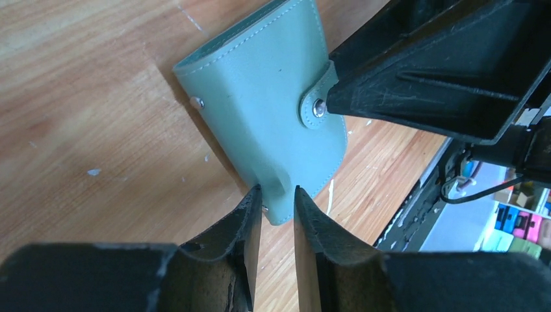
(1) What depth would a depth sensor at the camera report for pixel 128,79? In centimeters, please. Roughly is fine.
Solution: Pixel 128,79 sits about 11 cm away.
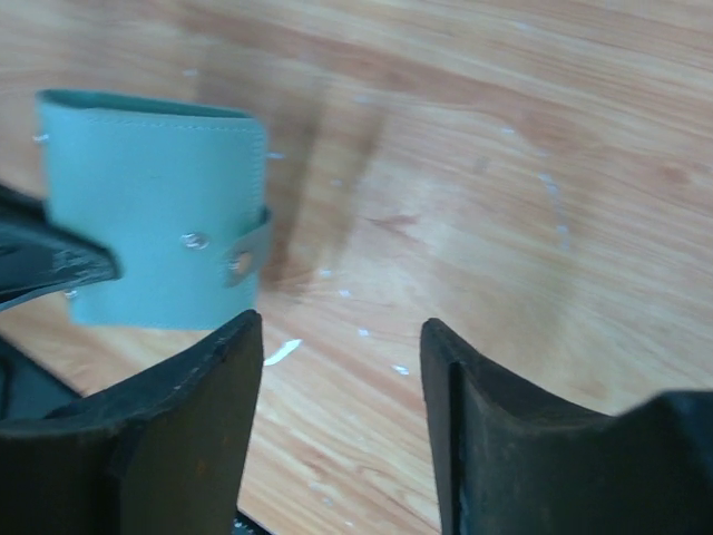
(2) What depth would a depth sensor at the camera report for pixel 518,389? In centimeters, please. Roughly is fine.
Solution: Pixel 518,389 sits about 9 cm away.
